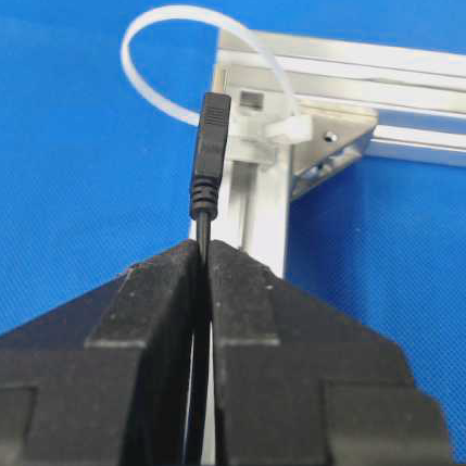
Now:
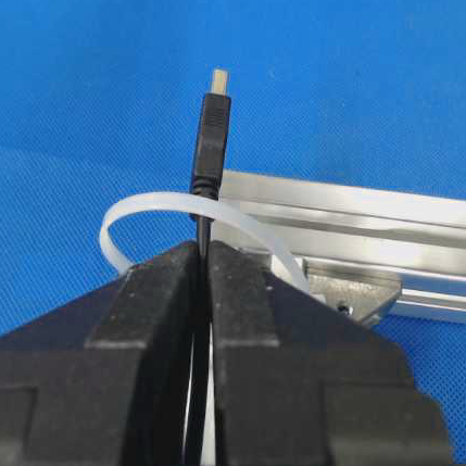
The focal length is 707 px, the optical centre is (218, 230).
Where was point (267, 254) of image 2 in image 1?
[263, 93]
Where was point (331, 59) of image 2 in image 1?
out of view
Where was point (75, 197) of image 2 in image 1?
[92, 62]
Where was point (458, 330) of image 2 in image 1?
[432, 171]
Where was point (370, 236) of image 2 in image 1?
[354, 79]
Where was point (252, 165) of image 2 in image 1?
hidden
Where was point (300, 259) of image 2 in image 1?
[292, 96]
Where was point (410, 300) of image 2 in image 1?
[389, 139]
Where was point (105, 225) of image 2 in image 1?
[124, 39]
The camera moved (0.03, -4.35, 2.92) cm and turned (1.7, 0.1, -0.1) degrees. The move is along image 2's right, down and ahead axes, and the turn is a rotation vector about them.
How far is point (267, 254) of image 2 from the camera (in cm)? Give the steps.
Same point in image 1: (263, 93)
Lens distortion: small
Corrected for the turn = (263, 93) rotated by (-1.7, -0.1, 0.1) degrees = (262, 115)
Parallax in y = 115 - 254 = -139 px
Pixels from centre = 115 - 230 = -115 px
Depth = (focal length * move down - pixels from centre * move ahead) / parallax = (707 * (-4.35) - (-115) * 2.92) / (-139) = (-3075.45 - (-335.8)) / (-139) = -2739.65 / (-139) = 19.7 cm
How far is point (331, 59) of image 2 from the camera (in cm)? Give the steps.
Same point in image 1: out of view, so can't triangulate
Estimated depth ≈ 27.0 cm
